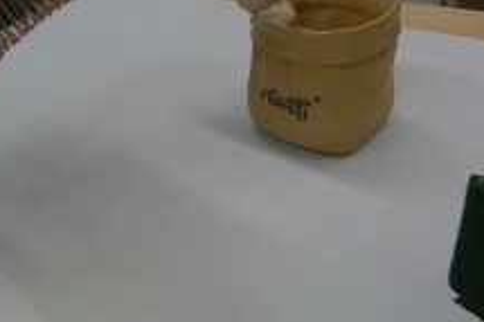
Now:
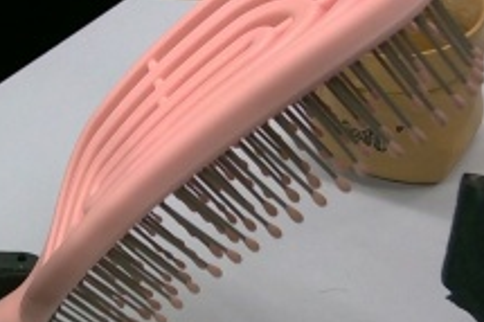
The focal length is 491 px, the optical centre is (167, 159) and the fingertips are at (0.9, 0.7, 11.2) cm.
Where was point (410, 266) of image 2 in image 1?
[322, 222]
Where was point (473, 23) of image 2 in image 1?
[381, 14]
